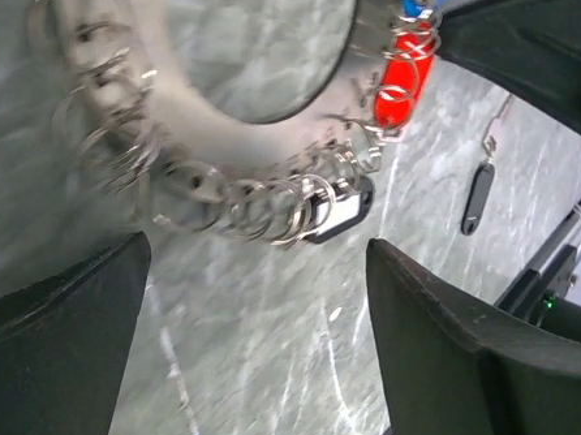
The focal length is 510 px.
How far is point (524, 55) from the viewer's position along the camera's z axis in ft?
0.660

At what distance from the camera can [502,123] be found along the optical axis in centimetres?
32.5

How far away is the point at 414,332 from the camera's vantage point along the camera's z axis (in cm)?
9.8

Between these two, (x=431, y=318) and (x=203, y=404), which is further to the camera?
(x=203, y=404)

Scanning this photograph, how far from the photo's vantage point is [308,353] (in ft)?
0.798

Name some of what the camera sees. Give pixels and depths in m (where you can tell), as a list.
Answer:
- white-tagged key (334, 214): 0.221 m
- red key (404, 85): 0.220 m
- keyring (120, 149)

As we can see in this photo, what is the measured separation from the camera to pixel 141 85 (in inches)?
5.33

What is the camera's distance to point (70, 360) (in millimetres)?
97

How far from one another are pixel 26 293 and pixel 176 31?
0.080m

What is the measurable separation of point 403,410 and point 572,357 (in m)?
0.047

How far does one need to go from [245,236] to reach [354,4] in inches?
3.78

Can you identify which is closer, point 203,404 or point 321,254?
point 203,404

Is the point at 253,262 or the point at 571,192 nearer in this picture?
the point at 253,262

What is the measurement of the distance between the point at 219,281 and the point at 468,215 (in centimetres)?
20.0

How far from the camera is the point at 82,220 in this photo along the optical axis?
0.136m

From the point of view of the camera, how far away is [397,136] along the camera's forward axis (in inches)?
9.37

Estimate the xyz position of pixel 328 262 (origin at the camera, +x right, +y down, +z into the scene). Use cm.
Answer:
(1.7, 2.0, 23.0)

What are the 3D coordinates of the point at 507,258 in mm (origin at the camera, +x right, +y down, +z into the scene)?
(176, 33, 421)
